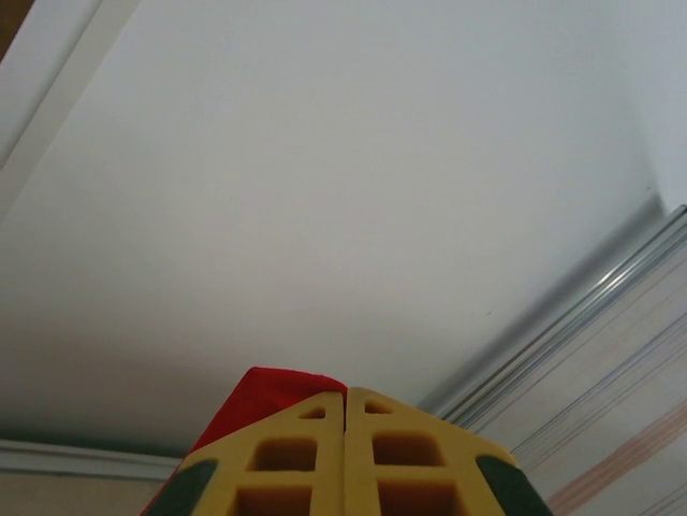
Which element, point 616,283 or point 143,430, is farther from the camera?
point 616,283

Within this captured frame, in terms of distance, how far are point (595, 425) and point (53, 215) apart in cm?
95.4

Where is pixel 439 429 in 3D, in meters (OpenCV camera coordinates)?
(0.017, 0.030, 0.072)

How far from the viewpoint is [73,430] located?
0.679m

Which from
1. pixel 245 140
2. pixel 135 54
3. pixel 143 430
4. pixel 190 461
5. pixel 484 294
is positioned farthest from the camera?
pixel 484 294

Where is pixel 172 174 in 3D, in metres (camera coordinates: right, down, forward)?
(-0.200, -0.096, 0.500)

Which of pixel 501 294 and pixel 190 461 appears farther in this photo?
pixel 501 294

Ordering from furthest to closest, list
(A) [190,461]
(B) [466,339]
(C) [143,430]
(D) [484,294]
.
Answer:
(B) [466,339], (D) [484,294], (C) [143,430], (A) [190,461]

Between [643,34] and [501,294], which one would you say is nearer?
[643,34]

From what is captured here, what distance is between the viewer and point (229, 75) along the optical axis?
45.8cm

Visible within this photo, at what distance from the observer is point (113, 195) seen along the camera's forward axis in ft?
1.609

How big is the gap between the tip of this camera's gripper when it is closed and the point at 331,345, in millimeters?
694

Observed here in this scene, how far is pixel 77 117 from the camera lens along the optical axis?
0.435 m

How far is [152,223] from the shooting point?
52.7 centimetres

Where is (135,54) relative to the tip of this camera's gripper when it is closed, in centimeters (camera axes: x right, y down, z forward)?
(-20.7, -23.7, 32.5)

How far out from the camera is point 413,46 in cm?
50.6

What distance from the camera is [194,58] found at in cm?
43.7

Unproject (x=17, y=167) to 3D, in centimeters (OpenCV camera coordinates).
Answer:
(-34.3, -9.4, 44.1)

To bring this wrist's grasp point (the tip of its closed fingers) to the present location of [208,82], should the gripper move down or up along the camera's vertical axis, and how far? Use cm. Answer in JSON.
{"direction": "up", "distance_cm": 22.3}

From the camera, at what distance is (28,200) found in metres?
0.463

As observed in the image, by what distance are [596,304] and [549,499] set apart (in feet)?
1.301

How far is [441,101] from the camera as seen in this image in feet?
1.849

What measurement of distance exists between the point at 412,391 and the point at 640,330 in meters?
0.479

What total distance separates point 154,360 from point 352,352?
0.353 meters

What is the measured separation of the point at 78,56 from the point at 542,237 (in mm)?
782

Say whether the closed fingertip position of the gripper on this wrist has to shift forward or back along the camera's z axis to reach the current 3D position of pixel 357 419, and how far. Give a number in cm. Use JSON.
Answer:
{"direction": "back", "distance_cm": 1.8}

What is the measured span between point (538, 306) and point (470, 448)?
97.7cm
